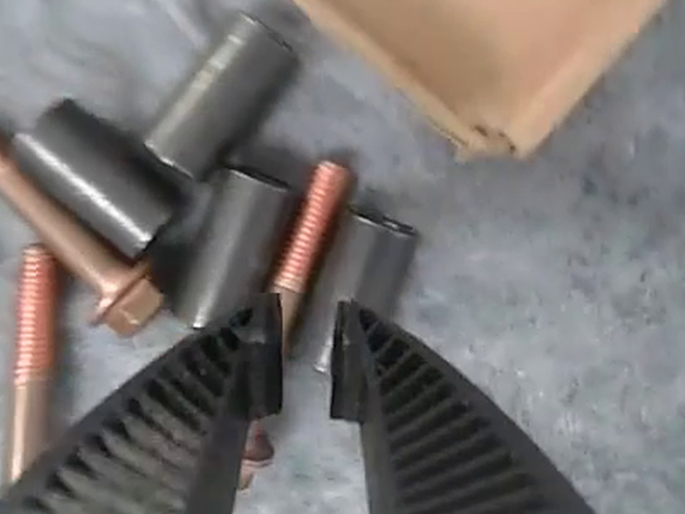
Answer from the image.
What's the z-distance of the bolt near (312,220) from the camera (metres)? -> approximately 0.17 m
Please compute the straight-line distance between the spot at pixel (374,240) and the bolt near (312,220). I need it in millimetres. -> approximately 14 mm
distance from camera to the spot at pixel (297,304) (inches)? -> approximately 7 in
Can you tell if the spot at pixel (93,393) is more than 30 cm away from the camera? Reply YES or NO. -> NO
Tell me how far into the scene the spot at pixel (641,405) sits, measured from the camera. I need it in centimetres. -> approximately 18 cm
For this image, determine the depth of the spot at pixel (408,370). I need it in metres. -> approximately 0.12 m
